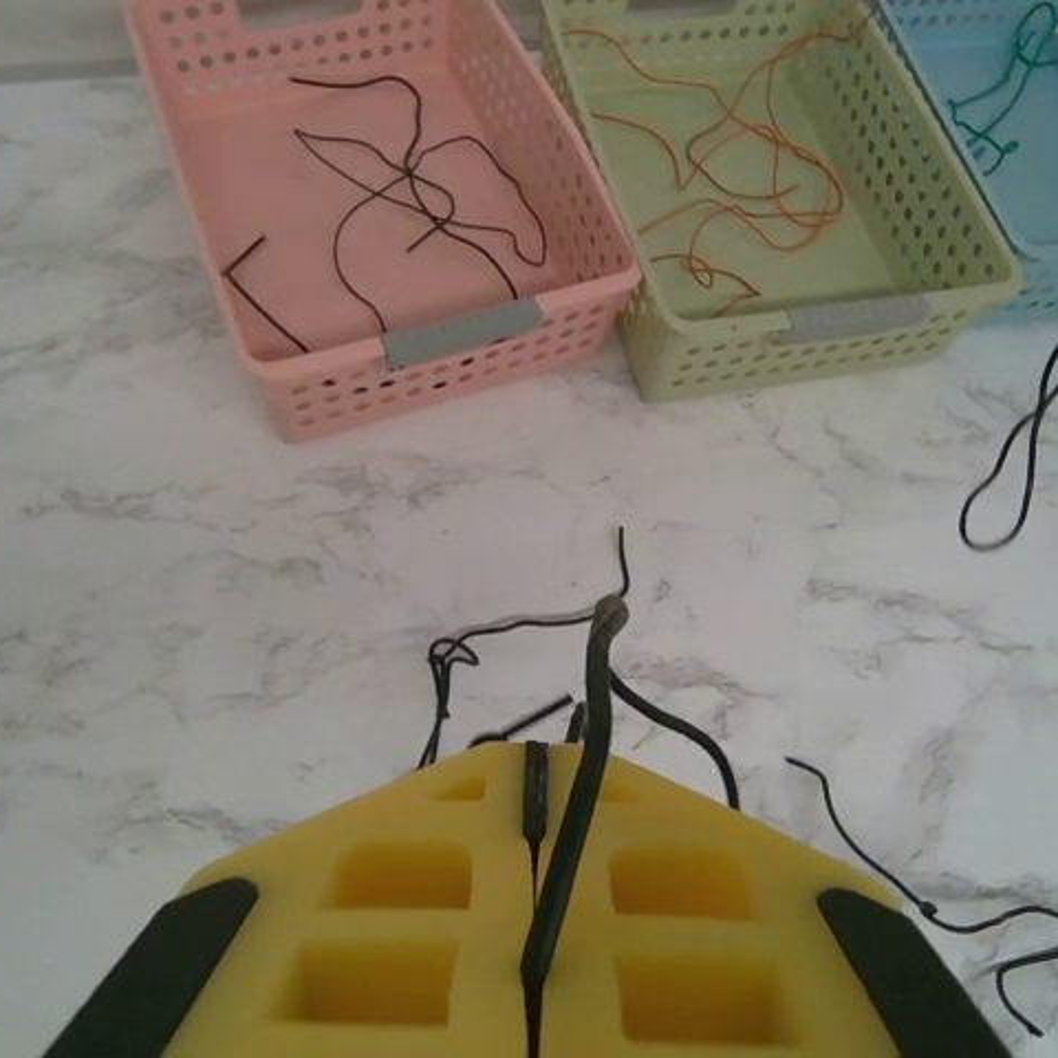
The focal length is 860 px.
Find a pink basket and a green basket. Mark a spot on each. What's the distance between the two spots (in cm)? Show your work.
Pink basket: pixel (382, 382), depth: about 44.4 cm
Green basket: pixel (799, 331), depth: about 43.5 cm
Offset in the image plane: about 21.4 cm
Depth offset = 44.4 - 43.5 = 0.9 cm
Distance = sqrt(offset in the image plane^2 + depth offset^2) = sqrt(21.4^2 + 0.9^2) = 21.4 cm
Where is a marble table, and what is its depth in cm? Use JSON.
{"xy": [95, 664], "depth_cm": 41.3}
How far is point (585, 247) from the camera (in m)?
0.494
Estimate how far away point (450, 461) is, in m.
0.477
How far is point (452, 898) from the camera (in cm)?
7.3
